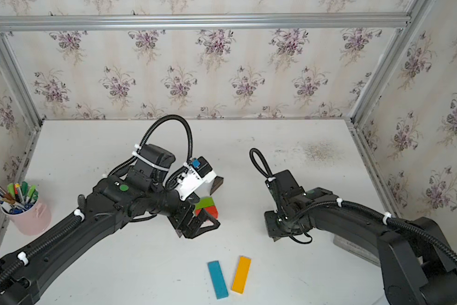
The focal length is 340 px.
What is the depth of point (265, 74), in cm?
114.1
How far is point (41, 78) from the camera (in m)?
1.119
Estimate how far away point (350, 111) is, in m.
1.257
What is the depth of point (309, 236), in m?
0.756
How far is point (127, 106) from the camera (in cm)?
121.4
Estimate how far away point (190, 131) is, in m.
0.681
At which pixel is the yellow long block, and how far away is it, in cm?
(242, 267), 88.6 cm
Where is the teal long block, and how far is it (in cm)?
(214, 269), 87.2 cm
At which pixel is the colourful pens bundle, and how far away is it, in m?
(18, 197), 0.901 m
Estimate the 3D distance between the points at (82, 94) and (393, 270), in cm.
102.3
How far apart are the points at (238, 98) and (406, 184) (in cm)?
59.2
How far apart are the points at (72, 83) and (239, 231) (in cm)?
72.9
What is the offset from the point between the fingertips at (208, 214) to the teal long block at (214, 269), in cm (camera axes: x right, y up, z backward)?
2.2, -16.1, -11.0
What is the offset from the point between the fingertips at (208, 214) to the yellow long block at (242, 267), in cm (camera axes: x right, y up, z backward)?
9.7, -16.2, -12.4
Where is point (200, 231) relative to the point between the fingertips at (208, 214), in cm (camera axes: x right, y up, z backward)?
-2.1, -2.3, 7.2
